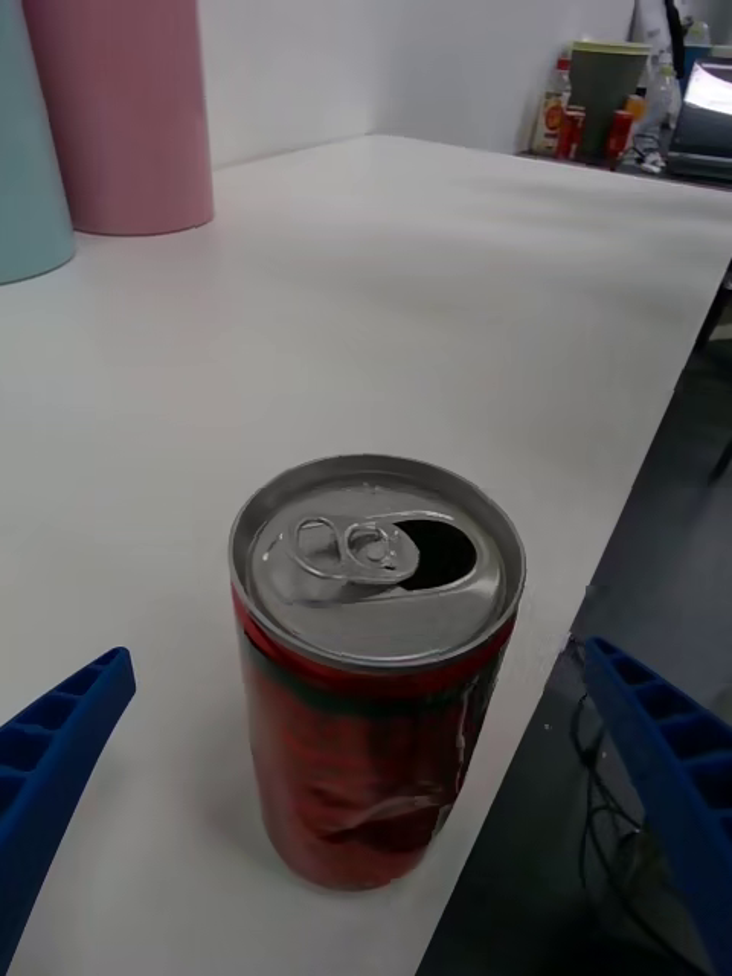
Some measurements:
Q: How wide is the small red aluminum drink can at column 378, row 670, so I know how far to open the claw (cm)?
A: 4.7 cm.
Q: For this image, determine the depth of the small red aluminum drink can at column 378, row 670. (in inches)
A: 3.6 in.
